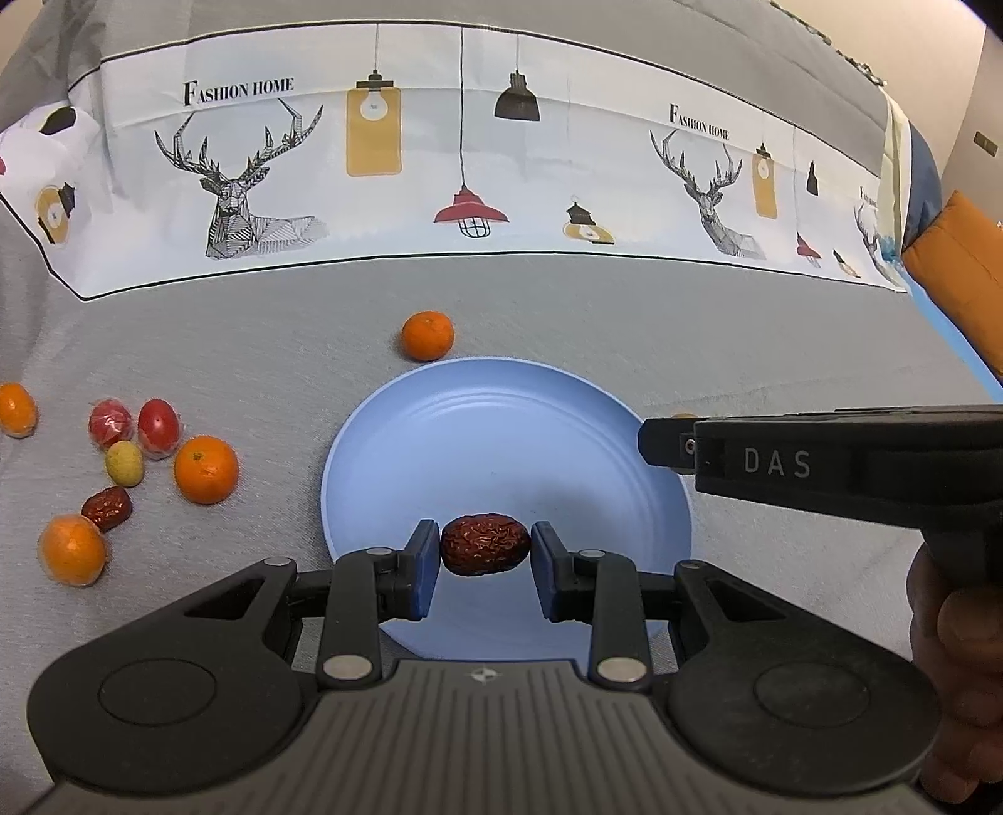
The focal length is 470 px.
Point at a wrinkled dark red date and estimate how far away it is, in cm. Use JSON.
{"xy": [475, 544], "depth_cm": 13.3}
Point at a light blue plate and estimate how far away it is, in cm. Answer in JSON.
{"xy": [520, 439], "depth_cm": 28.7}
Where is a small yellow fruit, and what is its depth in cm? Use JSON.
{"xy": [123, 459], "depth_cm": 20.7}
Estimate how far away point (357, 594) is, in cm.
8.3
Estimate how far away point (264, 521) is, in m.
0.226
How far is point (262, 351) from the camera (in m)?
0.308
